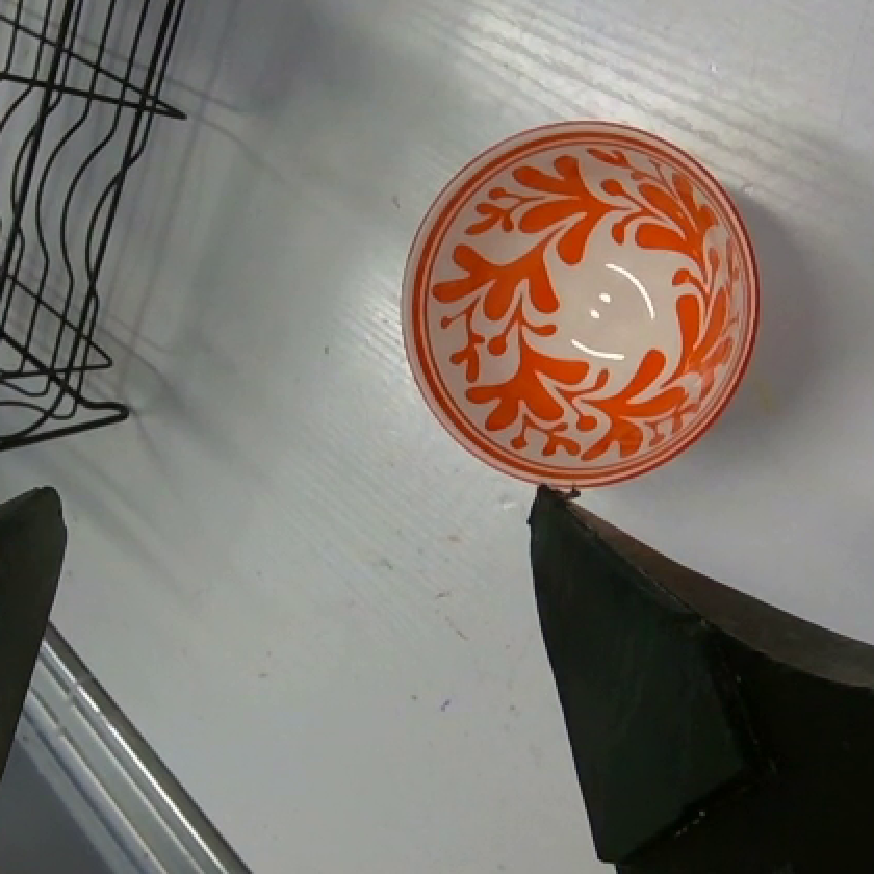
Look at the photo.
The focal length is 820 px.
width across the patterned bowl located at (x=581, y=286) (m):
0.113
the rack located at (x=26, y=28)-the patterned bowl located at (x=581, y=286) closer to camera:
patterned bowl
